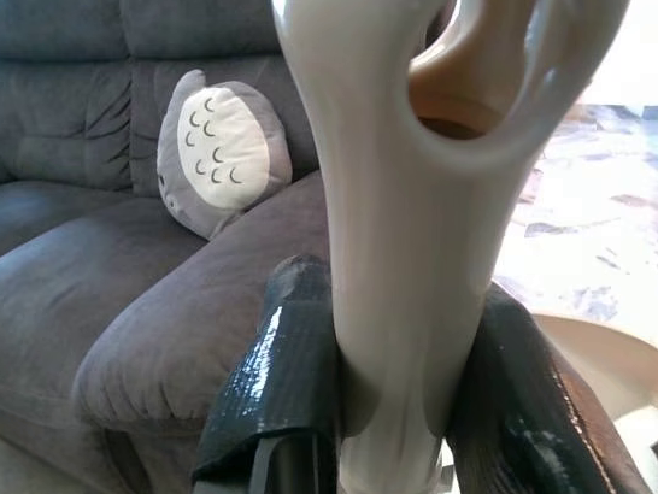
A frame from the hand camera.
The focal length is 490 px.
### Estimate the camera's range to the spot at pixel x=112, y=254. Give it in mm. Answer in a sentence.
The spot at pixel x=112, y=254 lies at roughly 874 millimetres from the camera.

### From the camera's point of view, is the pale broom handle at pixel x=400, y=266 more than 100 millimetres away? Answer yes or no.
no

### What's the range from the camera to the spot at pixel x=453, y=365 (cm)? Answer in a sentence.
The spot at pixel x=453, y=365 is at a depth of 7.0 centimetres.

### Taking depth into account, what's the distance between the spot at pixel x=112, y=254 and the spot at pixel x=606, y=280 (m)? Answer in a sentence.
The distance separating the spot at pixel x=112, y=254 and the spot at pixel x=606, y=280 is roughly 1.241 metres.

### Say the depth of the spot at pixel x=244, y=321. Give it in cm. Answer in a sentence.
From the viewpoint of this photo, the spot at pixel x=244, y=321 is 52.6 centimetres away.

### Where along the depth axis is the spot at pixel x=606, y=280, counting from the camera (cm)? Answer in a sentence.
The distance from the camera to the spot at pixel x=606, y=280 is 132.1 centimetres.

